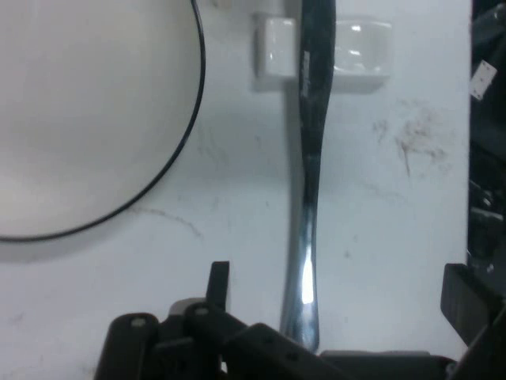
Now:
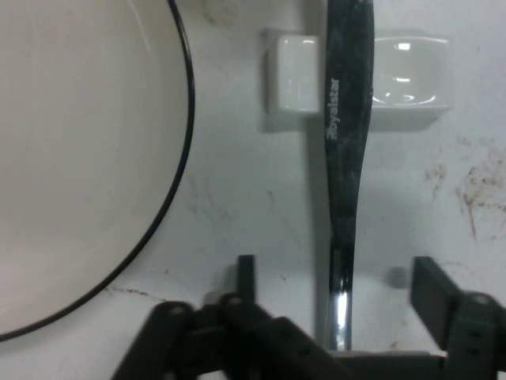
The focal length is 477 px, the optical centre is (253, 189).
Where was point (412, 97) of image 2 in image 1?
[362, 67]
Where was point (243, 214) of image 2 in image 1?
[238, 154]
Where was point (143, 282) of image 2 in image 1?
[162, 204]
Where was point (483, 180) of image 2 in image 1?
[416, 132]
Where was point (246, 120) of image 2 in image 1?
[240, 82]
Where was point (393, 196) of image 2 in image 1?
[349, 142]
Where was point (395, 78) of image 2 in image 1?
[350, 51]
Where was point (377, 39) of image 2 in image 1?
[338, 22]
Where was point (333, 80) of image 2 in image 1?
[305, 52]
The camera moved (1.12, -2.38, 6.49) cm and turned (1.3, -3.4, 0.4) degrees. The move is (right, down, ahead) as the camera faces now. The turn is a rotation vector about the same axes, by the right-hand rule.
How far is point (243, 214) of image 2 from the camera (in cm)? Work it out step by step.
Same point in image 1: (238, 154)
Lens distortion: small
With the camera's turn undone = (238, 154) rotated by (-1.3, 3.4, -0.4) degrees = (266, 165)
Disparity in y = 165 - 214 = -49 px
Pixels from centre = 165 - 189 = -24 px
Depth = (focal length * move down - pixels from centre * move ahead) / disparity = (477 * (-2.38) - (-24) * 6.49) / (-49) = (-1135.26 - (-155.76)) / (-49) = -979.5 / (-49) = 20.0 cm
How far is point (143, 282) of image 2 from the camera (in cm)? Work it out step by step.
Same point in image 1: (162, 204)
Lens distortion: small
With the camera's turn undone = (162, 204) rotated by (-1.3, 3.4, -0.4) degrees = (191, 215)
Disparity in y = 215 - 282 = -67 px
Pixels from centre = 215 - 189 = 26 px
Depth = (focal length * move down - pixels from centre * move ahead) / disparity = (477 * (-2.38) - 26 * 6.49) / (-67) = (-1135.26 - 168.74) / (-67) = -1304 / (-67) = 19.5 cm
